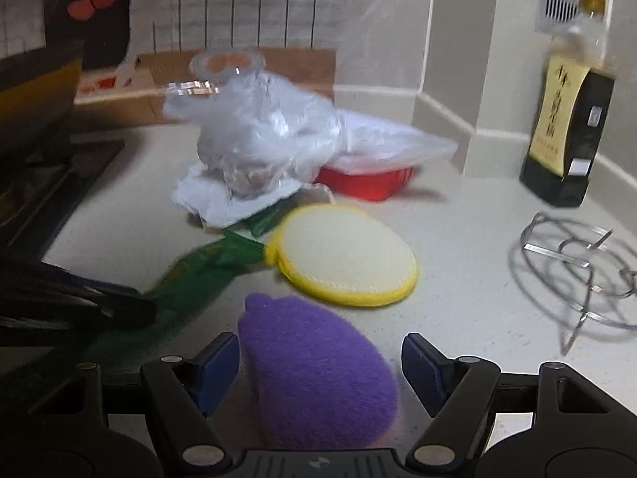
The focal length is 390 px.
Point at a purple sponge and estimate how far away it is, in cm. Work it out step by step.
Position in the image: (324, 388)
Edges: (248, 371), (391, 371)
Apparent size = 391 - 248 = 143 px
Physical size ≈ 7.1 cm
Depth = focal length × physical size / apparent size = 390 × 7.1 / 143 = 19.4 cm
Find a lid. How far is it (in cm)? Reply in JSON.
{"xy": [593, 3], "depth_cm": 29.9}
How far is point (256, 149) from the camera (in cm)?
32.1
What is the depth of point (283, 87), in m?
0.33
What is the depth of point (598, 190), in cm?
44.1
